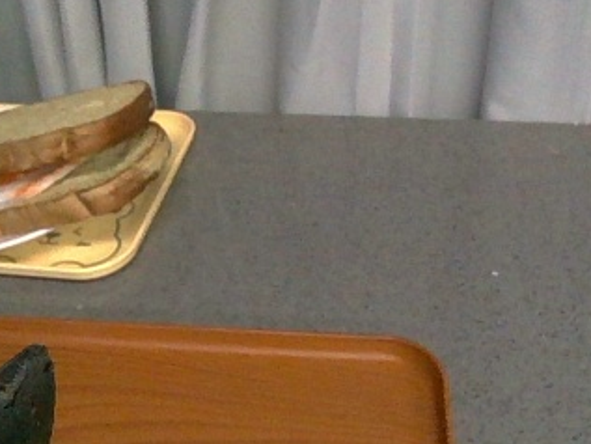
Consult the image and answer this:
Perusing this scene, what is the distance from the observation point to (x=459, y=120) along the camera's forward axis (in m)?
0.673

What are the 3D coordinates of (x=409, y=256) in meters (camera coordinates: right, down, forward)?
(0.078, 0.024, 0.512)

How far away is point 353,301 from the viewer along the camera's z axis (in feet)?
1.557

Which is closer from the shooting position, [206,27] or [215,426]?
[215,426]

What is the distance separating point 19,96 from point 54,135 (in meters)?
0.294

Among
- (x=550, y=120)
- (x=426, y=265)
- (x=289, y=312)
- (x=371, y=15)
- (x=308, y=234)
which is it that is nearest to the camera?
(x=289, y=312)

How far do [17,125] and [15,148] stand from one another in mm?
34

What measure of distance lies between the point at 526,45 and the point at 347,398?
0.354m

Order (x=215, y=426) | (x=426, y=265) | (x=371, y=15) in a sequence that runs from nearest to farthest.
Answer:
(x=215, y=426) → (x=426, y=265) → (x=371, y=15)

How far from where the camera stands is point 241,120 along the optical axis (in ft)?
2.227

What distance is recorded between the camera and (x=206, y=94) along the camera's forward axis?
69.4 cm

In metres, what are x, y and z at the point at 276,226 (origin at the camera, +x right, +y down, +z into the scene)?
(-0.014, 0.003, 0.543)

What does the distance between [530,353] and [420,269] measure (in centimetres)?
9.6

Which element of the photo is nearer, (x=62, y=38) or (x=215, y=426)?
(x=215, y=426)

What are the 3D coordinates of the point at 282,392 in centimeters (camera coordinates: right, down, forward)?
(-0.7, 9.3, 41.0)

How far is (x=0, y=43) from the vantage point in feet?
2.284

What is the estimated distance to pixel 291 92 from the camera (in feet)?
2.201

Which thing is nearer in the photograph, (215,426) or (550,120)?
(215,426)

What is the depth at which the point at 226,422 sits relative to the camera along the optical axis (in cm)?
39.4

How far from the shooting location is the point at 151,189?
0.579 metres

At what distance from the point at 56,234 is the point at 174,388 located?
18.2 centimetres

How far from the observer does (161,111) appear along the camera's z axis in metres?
0.672

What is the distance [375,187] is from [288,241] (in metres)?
0.097
